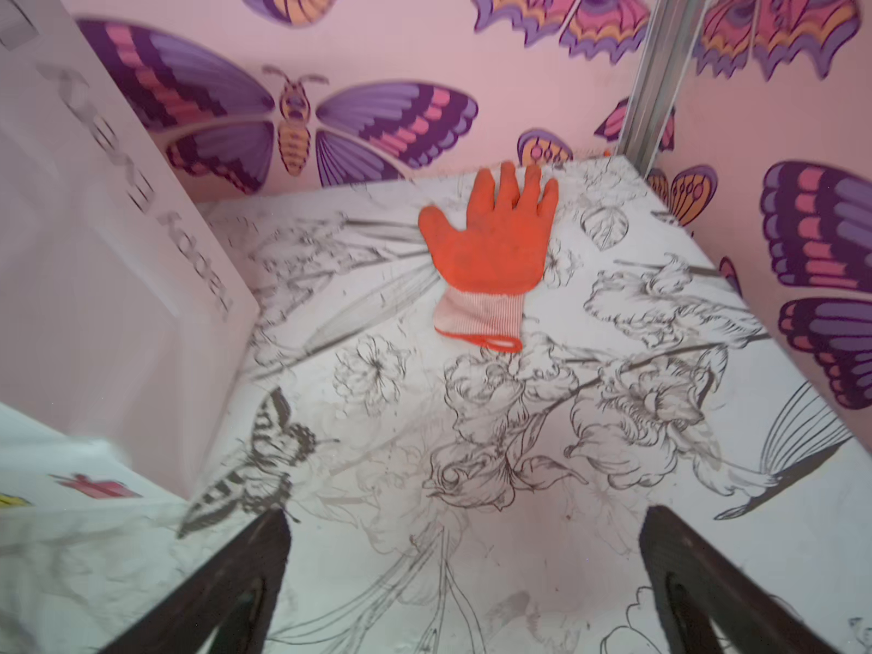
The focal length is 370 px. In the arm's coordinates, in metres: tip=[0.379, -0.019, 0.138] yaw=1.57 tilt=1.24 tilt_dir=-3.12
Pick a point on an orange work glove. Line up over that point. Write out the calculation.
Orange work glove: pixel (492, 244)
Going straight down, the gripper lands at: (482, 612)
Offset right in the image ≈ 0.018 m
Offset up in the image ≈ 0.244 m
Image right, in the arm's axes = (cos(yaw), sin(yaw)) = (cos(1.57), sin(1.57)) = (0.001, 1.000)
Image up, in the arm's axes = (-sin(yaw), cos(yaw)) = (-1.000, 0.001)
Move = offset right · image right + offset up · image up = 0.018 · (0.001, 1.000) + 0.244 · (-1.000, 0.001) = (-0.244, 0.018) m
New position = tip + move = (0.379, -0.019) + (-0.244, 0.018) = (0.135, -0.001) m
Length of the move = √((-0.244)² + 0.018²) = 0.245 m
Lined up before the move (within 0.02 m)? 0.245 ≥ 0.02, so no
